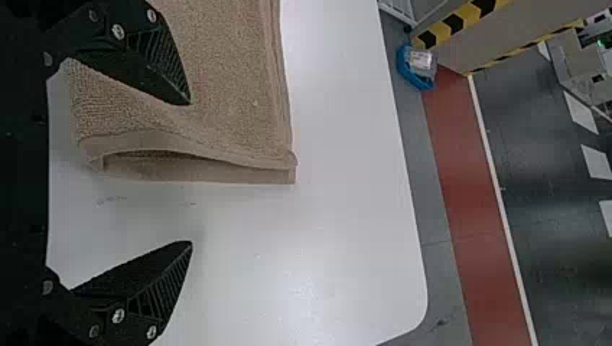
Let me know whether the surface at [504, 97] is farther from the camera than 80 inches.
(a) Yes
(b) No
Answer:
(a)
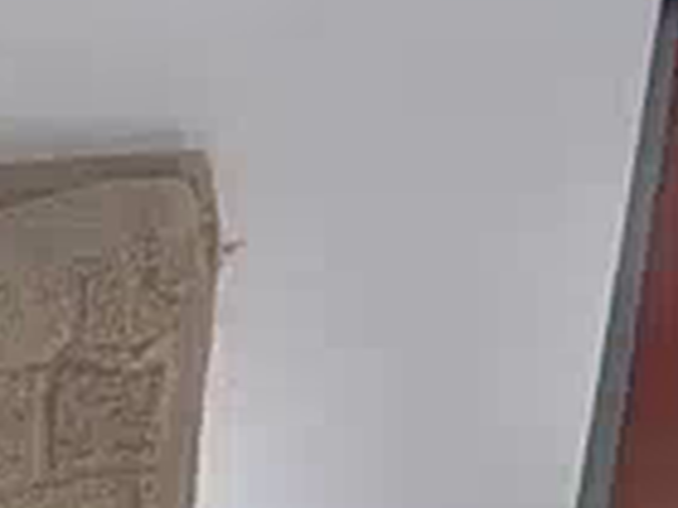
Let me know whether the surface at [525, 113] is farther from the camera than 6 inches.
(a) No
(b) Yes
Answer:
(b)
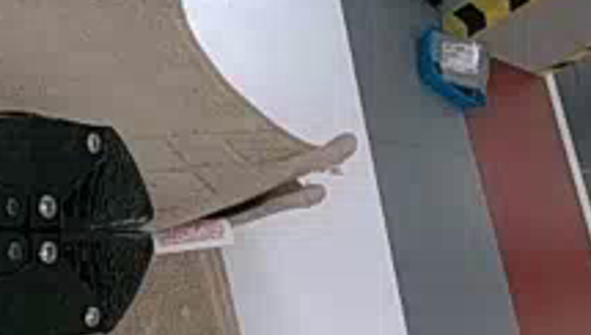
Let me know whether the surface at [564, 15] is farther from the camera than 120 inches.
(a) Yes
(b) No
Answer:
(b)
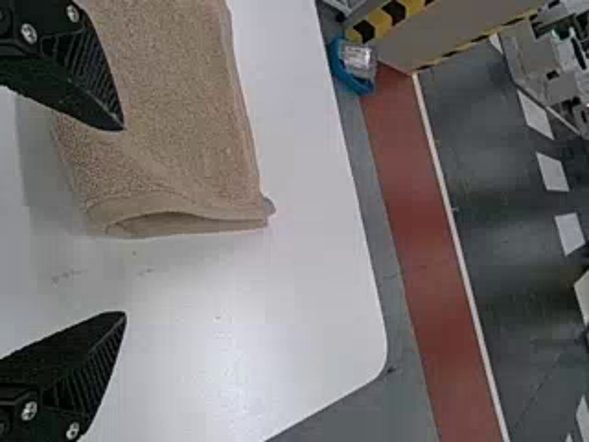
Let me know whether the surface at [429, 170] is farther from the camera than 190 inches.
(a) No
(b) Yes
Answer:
(a)
